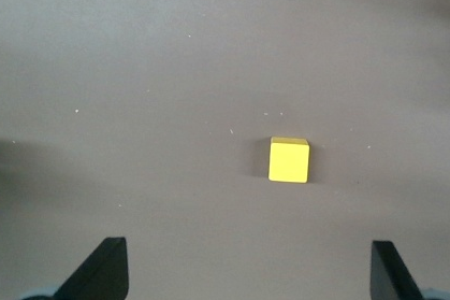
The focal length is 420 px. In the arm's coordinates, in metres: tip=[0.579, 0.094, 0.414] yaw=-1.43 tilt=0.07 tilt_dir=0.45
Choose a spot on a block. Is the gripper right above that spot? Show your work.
Block: at (289, 161)
Where the gripper would land: (277, 127)
Error right in the image ~ 0.016 m
Error up in the image ~ -0.039 m
Image right, in the arm's axes = (cos(yaw), sin(yaw)) = (cos(-1.43), sin(-1.43)) = (0.140, -0.990)
Image up, in the arm's axes = (-sin(yaw), cos(yaw)) = (0.990, 0.140)
Move = error right * image right + error up * image up = 0.016 * (0.140, -0.990) + (-0.039) * (0.990, 0.140) = (-0.036, -0.021) m
Target = tip + move = (0.579, 0.094) + (-0.036, -0.021) = (0.543, 0.073) m
Distance to move = sqrt((-0.036)**2 + (-0.021)**2) = 0.042 m
Lined up (within 0.02 m)? 0.042 >= 0.02, so no
